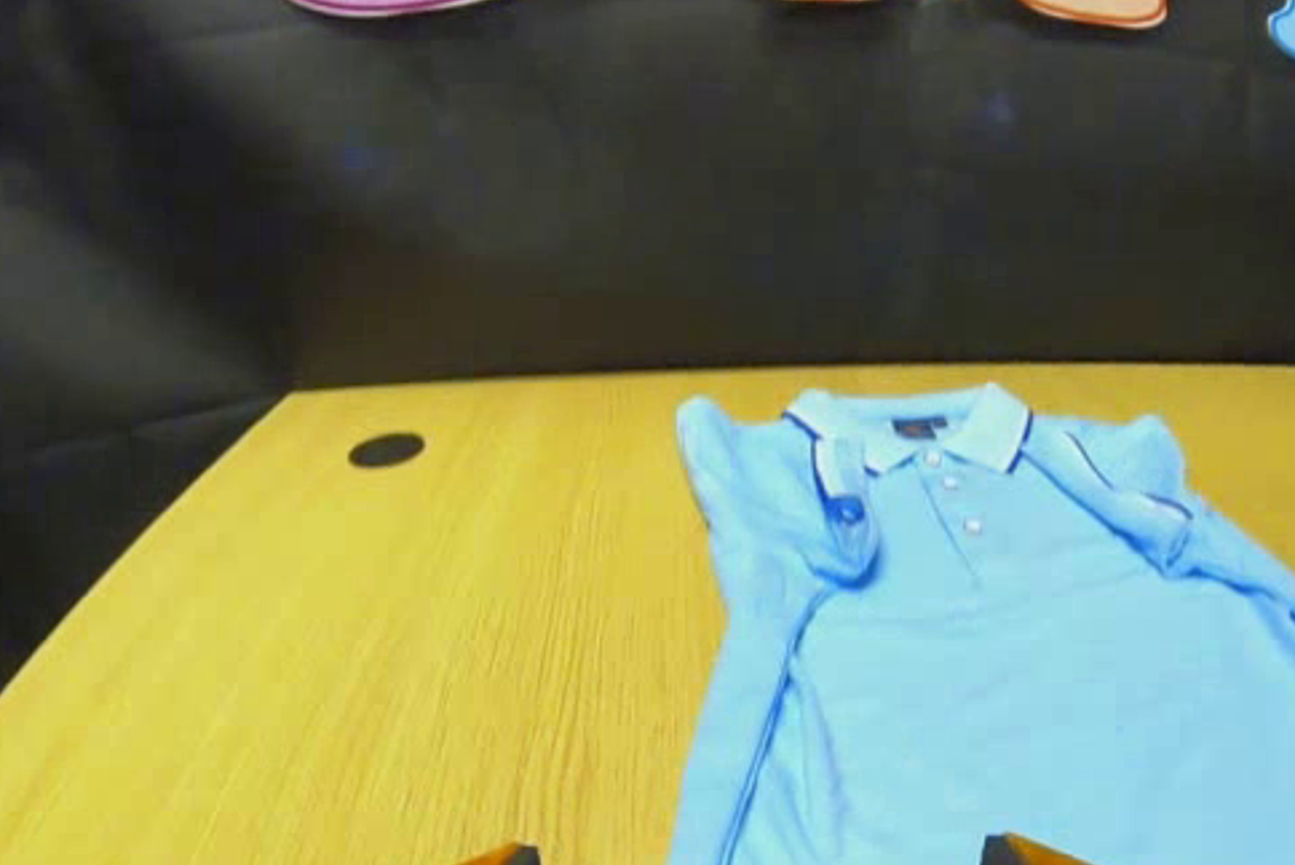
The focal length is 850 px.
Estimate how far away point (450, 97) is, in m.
0.485
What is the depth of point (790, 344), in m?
0.638
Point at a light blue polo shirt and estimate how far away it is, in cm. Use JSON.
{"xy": [1028, 660], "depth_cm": 32.5}
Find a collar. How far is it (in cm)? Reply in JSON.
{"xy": [980, 413], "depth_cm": 53.7}
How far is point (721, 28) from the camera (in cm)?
49.1
